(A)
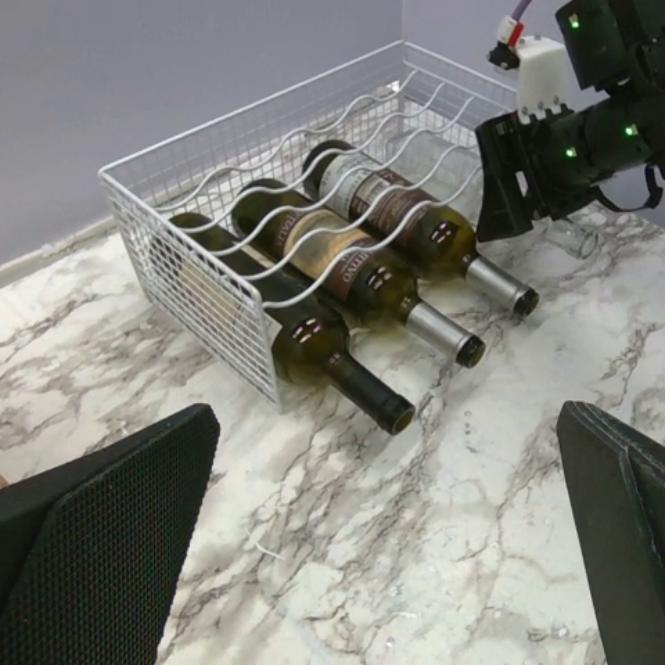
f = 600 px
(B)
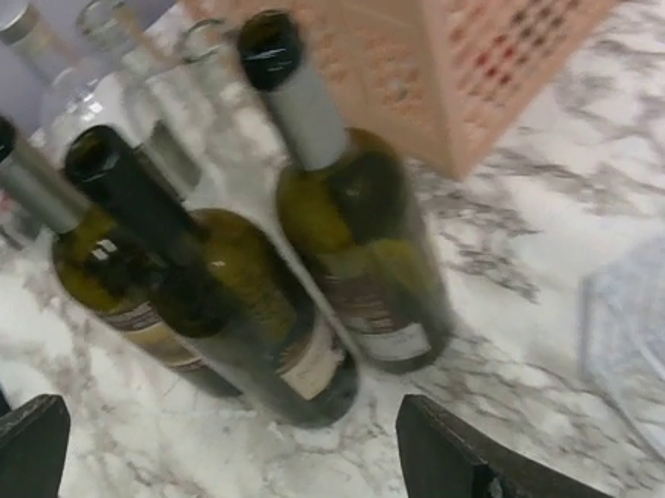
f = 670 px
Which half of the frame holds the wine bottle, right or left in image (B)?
Left.
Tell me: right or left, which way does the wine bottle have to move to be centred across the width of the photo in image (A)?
Left.
